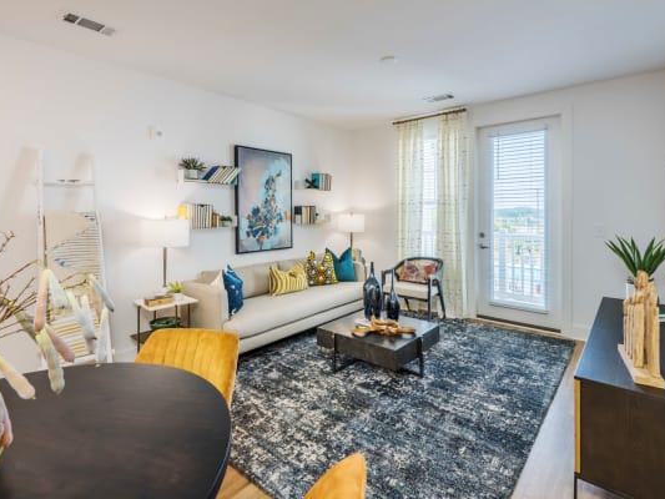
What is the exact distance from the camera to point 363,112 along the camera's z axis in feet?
16.1

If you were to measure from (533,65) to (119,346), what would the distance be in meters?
4.43

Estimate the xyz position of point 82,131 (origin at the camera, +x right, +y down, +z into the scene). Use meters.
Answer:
(-2.03, -0.96, 3.14)

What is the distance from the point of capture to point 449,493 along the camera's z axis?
183cm

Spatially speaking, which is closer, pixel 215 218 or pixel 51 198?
pixel 51 198

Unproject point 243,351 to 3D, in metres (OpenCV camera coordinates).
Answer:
(-0.77, 0.88, 3.35)

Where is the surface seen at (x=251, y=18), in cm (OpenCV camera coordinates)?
(-54, -154, 256)

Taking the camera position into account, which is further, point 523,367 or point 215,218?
point 215,218

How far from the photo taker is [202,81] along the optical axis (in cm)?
373

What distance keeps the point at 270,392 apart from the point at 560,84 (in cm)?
404

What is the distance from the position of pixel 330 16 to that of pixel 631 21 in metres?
2.09

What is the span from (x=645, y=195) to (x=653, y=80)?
106cm

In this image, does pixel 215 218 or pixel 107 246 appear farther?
pixel 215 218

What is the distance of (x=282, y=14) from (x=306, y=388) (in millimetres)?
2610

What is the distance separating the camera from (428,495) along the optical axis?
1.81 m

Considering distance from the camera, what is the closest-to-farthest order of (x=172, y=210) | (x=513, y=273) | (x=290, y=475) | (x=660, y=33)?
(x=290, y=475) < (x=660, y=33) < (x=172, y=210) < (x=513, y=273)

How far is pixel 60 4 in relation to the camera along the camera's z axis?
2.36 m

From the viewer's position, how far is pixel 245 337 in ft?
11.0

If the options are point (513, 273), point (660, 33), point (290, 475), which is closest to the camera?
point (290, 475)

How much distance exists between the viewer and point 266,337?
3542 millimetres

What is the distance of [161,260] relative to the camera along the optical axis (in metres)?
3.70

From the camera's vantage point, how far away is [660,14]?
2590 millimetres

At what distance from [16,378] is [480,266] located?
186 inches
